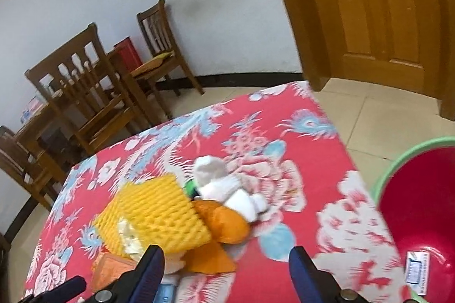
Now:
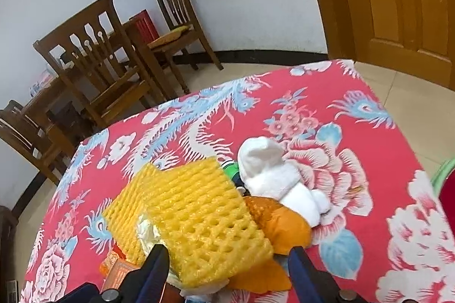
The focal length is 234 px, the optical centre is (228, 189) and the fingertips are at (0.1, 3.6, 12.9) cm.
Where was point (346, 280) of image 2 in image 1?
[280, 262]
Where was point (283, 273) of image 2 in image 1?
[229, 257]
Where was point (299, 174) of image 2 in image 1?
[241, 182]
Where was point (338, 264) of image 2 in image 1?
[274, 250]
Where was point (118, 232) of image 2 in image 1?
[106, 235]
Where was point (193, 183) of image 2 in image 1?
[155, 191]
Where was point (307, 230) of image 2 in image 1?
[244, 224]
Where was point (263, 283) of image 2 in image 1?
[213, 266]
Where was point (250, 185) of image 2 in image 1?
[201, 193]
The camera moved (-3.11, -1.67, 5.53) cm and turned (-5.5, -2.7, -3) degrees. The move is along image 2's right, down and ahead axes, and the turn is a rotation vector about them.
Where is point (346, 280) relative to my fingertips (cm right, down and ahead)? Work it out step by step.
Match in image 1: (280, 262)
Lens distortion: too large to triangulate
Estimated depth ≈ 14.0 cm
Right of the camera ≈ 8.4 cm
Down from the camera ≈ 6.4 cm
Offset = (right, down, depth) - fingertips = (8.4, 6.4, 14.0) - (0.1, 3.6, 12.9) = (8.3, 2.8, 1.1) cm
If I closed now, would that point be between the fingertips? no
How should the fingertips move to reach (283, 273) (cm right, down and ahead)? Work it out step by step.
Match in image 1: (229, 257)
Lens distortion: too large to triangulate
Estimated depth ≈ 15.1 cm
Right of the camera ≈ 3.9 cm
Down from the camera ≈ 5.8 cm
Offset = (right, down, depth) - fingertips = (3.9, 5.8, 15.1) - (0.1, 3.6, 12.9) = (3.8, 2.2, 2.2) cm
If I closed now, would that point be between the fingertips? no
